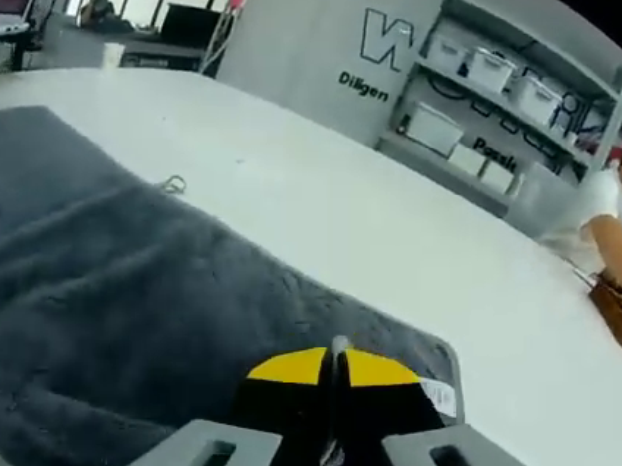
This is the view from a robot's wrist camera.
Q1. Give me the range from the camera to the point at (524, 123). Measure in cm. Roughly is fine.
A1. about 206 centimetres

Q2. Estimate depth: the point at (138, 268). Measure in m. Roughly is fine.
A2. about 0.21 metres

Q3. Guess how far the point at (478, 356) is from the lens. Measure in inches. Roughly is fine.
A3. about 11 inches

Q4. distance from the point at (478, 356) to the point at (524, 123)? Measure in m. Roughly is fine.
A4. about 2.63 metres

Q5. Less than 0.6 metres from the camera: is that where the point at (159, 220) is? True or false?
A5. true

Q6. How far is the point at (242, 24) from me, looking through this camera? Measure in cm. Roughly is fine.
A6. about 241 centimetres

